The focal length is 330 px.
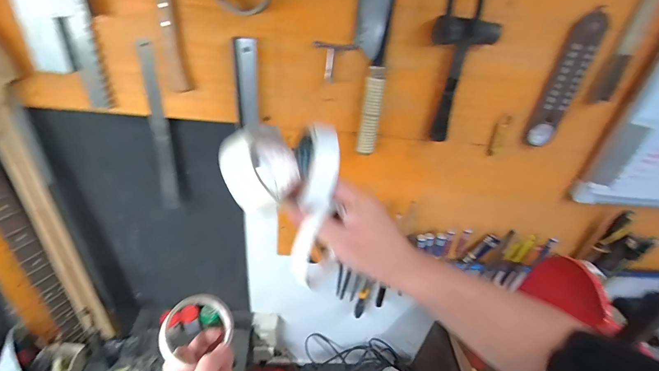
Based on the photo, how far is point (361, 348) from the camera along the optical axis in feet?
3.374

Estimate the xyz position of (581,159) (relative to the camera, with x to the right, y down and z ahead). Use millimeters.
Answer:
(498, -50, 647)

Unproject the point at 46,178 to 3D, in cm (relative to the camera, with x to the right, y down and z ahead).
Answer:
(-54.1, -1.4, 61.9)

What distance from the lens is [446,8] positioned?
485mm

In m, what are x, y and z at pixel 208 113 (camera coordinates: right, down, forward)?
(-0.214, -0.128, 0.573)

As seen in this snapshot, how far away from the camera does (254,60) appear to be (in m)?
0.526

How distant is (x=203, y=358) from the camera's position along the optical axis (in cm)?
36.7

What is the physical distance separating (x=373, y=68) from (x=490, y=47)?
19.1 centimetres

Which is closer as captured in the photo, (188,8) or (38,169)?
(188,8)

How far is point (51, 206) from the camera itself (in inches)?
24.85

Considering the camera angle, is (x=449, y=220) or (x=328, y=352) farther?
(x=328, y=352)

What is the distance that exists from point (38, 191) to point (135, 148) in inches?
7.57

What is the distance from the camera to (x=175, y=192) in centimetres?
68.9

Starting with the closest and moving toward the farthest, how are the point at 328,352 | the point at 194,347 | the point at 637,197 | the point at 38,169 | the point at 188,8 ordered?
the point at 194,347 < the point at 188,8 < the point at 38,169 < the point at 637,197 < the point at 328,352

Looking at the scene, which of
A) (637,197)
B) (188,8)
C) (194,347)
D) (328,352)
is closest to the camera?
(194,347)

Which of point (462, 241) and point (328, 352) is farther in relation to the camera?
point (328, 352)

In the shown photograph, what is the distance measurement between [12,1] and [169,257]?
22.65 inches

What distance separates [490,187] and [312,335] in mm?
683

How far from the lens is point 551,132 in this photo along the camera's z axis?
618 millimetres

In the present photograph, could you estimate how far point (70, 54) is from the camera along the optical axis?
51.0 cm

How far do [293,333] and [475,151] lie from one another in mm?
749

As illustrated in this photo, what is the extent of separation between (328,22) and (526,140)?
1.445ft

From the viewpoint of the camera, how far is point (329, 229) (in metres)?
0.340
